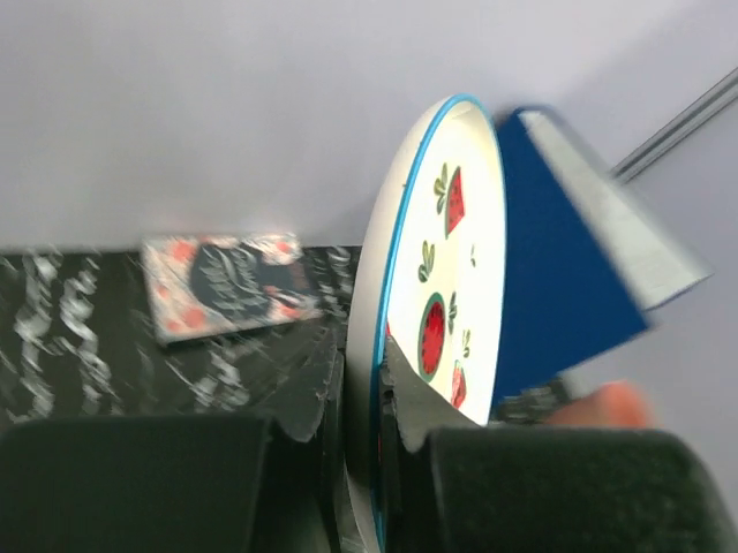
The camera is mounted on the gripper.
The surface at x=296, y=134 has a depth from the camera of 47.3 cm.
The surface at x=687, y=417 sits 71.7 cm from the camera.
The distance from the surface at x=667, y=399 to the surface at x=687, y=417 is 3.8 cm.
Measured from the camera, the farther of the surface at x=436, y=376 and the surface at x=667, y=399 is the surface at x=667, y=399.
